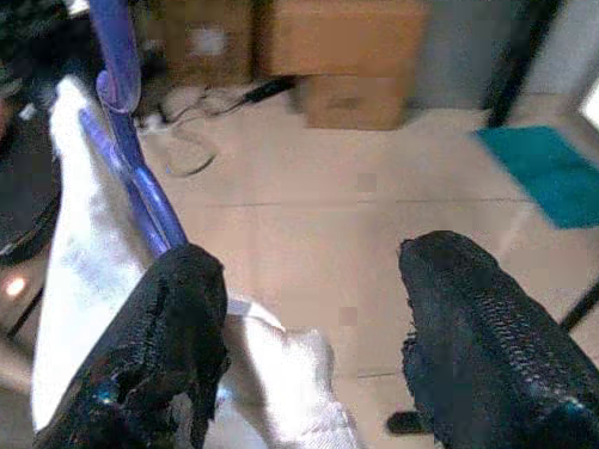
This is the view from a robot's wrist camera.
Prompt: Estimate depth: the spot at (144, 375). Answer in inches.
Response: 2.4

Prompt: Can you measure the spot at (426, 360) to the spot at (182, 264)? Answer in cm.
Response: 4.6

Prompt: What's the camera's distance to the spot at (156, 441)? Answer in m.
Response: 0.061

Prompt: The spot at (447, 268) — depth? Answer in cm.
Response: 8.1

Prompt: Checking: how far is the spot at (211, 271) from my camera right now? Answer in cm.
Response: 9.2

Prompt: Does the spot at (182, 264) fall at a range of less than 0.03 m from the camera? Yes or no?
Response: No

